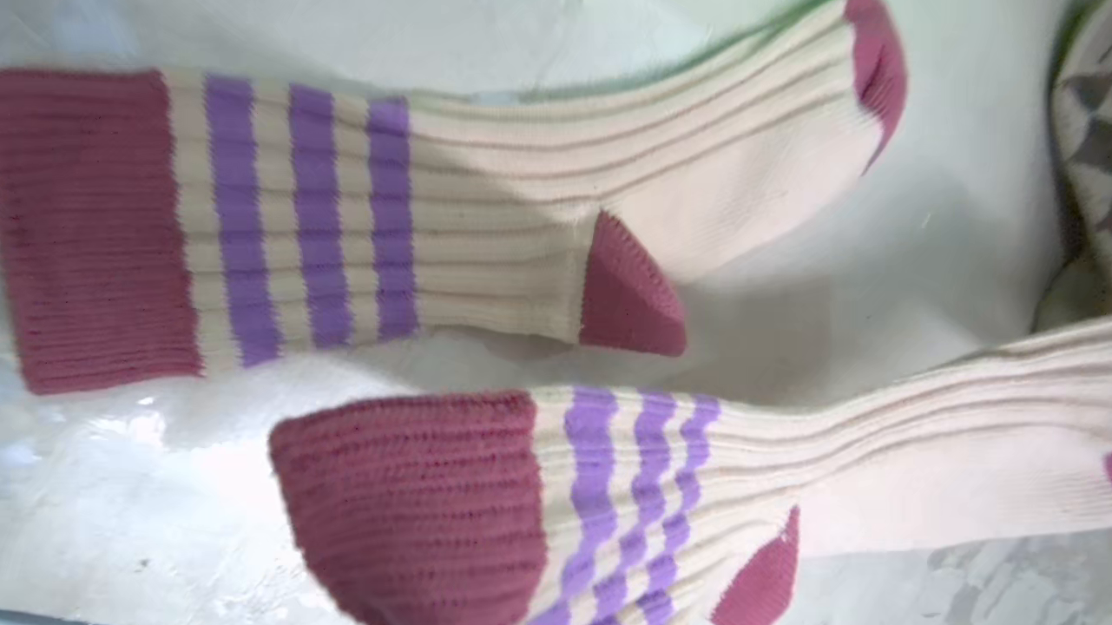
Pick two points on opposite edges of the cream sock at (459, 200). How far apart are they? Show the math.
Actual size ≈ 29.3 cm
Endpoints: (0, 242), (868, 163)
Apparent size = sqrt((868 - 0)^2 + (242 - 163)^2) = 872 px
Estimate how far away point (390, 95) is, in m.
0.171
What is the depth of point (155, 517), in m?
0.168
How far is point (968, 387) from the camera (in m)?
0.193
